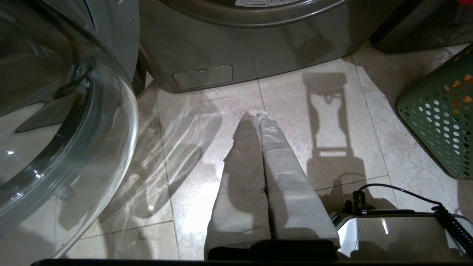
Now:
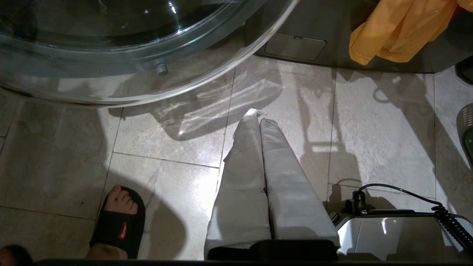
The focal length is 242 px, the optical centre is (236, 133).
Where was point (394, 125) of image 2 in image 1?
[331, 117]
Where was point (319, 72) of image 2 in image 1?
[243, 89]
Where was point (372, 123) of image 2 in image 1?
[309, 122]
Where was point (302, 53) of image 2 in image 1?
[216, 79]
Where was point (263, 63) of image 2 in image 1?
[185, 99]
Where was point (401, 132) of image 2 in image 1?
[339, 121]
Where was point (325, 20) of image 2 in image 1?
[217, 50]
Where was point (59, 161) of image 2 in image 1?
out of view
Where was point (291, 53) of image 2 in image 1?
[205, 82]
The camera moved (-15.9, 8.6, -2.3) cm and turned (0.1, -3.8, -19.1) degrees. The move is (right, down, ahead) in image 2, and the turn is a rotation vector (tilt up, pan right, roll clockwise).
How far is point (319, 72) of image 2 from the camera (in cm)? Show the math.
Match in image 1: (243, 89)
Lens distortion: small
Corrected for the turn = (243, 89) rotated by (-0.1, 3.8, 19.1) degrees = (273, 97)
Parallax in x = 273 − 319 = -46 px
Pixels from centre = 273 − 236 = 37 px
Depth = (focal length × move right − pixels from centre × move ahead) / parallax = (242 × (-15.9) − 37 × (-2.3)) / (-46) = (-3847.8 − (-85.1)) / (-46) = -3762.7 / (-46) = 81.8 cm
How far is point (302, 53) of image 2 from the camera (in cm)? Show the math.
Match in image 1: (216, 79)
Lens distortion: small
Corrected for the turn = (216, 79) rotated by (-0.1, 3.8, 19.1) degrees = (250, 79)
Parallax in x = 250 − 302 = -52 px
Pixels from centre = 250 − 236 = 14 px
Depth = (focal length × move right − pixels from centre × move ahead) / parallax = (242 × (-15.9) − 14 × (-2.3)) / (-52) = (-3847.8 − (-32.2)) / (-52) = -3815.6 / (-52) = 73.4 cm
